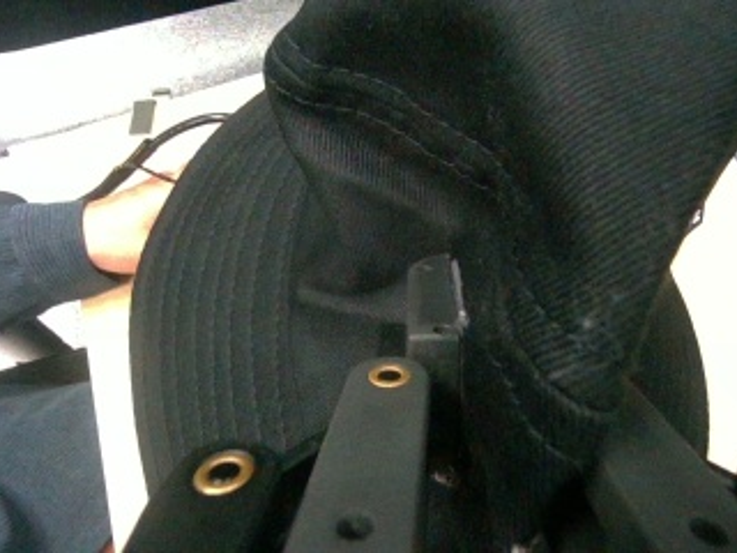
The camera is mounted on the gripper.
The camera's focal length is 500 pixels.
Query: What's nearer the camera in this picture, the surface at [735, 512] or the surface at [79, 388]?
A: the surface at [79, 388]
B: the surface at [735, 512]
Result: B
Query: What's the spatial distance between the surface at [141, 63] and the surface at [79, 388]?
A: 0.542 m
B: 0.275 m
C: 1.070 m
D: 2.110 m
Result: C
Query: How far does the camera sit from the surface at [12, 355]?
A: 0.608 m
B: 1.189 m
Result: A
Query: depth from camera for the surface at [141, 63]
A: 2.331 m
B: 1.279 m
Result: B
